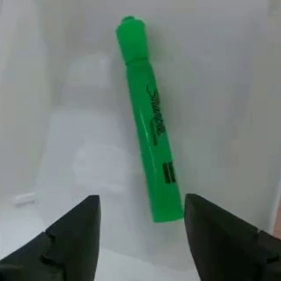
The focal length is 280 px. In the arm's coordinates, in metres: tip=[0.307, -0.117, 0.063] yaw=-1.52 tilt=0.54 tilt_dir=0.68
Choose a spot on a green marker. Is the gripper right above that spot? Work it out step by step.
Green marker: at (148, 121)
Where the gripper would land: (169, 196)
Gap right in the picture ~ -0.012 m
Gap up in the picture ~ 0.044 m
Picture right, in the arm's axes = (cos(yaw), sin(yaw)) = (cos(-1.52), sin(-1.52)) = (0.051, -0.999)
Picture up, in the arm's axes = (-sin(yaw), cos(yaw)) = (0.999, 0.051)
Move = gap right * picture right + gap up * picture up = -0.012 * (0.051, -0.999) + 0.044 * (0.999, 0.051) = (0.043, 0.014) m
Goal = tip + move = (0.307, -0.117) + (0.043, 0.014) = (0.350, -0.103) m
Length of the move = sqrt(0.043**2 + 0.014**2) = 0.045 m
Lined up (within 0.02 m)? 0.045 >= 0.02, so no
